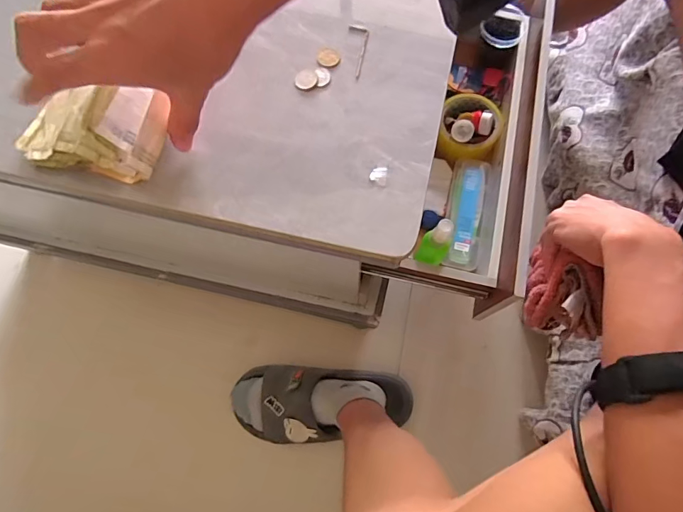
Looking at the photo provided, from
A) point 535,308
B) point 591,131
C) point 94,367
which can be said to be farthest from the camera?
point 94,367

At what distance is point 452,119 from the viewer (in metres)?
0.604

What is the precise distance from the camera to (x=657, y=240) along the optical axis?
0.279 m

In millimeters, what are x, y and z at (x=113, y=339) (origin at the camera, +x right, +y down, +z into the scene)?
(-642, 236, 1233)

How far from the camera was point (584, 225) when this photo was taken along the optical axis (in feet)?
1.074

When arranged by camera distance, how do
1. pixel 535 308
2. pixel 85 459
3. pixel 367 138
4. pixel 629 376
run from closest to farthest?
pixel 629 376 → pixel 367 138 → pixel 535 308 → pixel 85 459

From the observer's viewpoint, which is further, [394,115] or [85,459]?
[85,459]

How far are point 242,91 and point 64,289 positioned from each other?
3.607ft

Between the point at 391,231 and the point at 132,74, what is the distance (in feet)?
0.644

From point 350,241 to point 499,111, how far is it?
42.1 cm

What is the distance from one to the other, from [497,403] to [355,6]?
2.099 feet

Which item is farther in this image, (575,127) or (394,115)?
(575,127)

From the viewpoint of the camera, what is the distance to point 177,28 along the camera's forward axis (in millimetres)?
250

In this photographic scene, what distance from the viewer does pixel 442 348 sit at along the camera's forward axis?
752 mm

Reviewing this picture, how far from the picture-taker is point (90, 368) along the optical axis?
46.93 inches

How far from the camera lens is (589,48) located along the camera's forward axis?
2.486 ft

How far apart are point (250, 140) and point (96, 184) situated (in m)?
0.122

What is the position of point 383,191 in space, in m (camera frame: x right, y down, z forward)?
(0.034, -0.050, 0.326)

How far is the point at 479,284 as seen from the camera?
489 mm

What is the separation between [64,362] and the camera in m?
1.176

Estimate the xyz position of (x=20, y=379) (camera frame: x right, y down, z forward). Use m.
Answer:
(-0.813, 0.314, 1.127)

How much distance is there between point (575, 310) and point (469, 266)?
198 millimetres

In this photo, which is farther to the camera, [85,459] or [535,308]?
[85,459]
